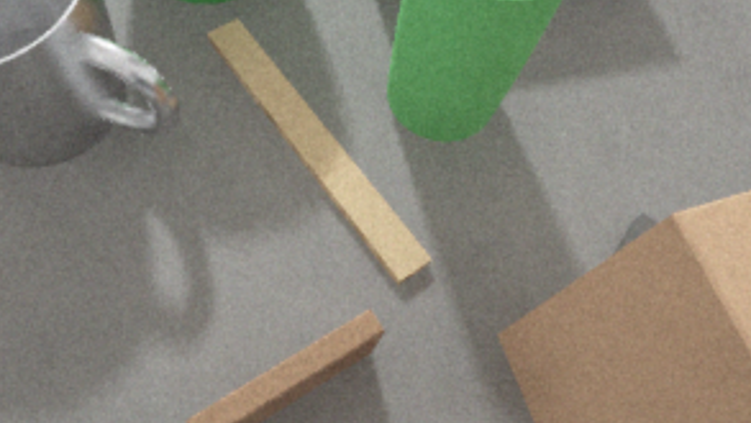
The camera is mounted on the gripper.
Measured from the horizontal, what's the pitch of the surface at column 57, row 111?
86 deg.

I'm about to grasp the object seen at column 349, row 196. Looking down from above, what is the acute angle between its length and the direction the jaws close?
54 deg.

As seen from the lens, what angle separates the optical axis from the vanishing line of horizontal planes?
64 deg.

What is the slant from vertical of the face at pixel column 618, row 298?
0 deg.

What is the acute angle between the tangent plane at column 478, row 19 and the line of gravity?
0 deg.

